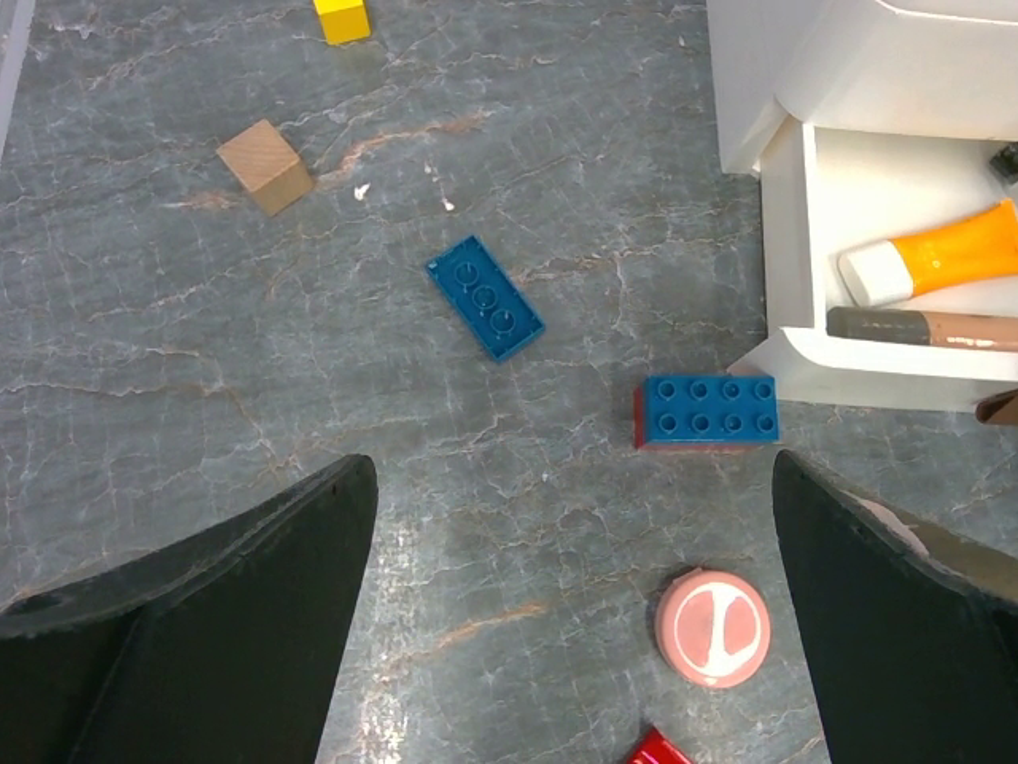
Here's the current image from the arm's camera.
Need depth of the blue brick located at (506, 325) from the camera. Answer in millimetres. 361 millimetres.
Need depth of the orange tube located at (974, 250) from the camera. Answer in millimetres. 380 millimetres.
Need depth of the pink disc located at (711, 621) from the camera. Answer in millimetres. 331 millimetres.
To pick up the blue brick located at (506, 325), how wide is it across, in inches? 1.2 inches.
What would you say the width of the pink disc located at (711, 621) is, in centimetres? 5.5 centimetres.
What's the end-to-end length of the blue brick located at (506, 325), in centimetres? 6.3 centimetres.
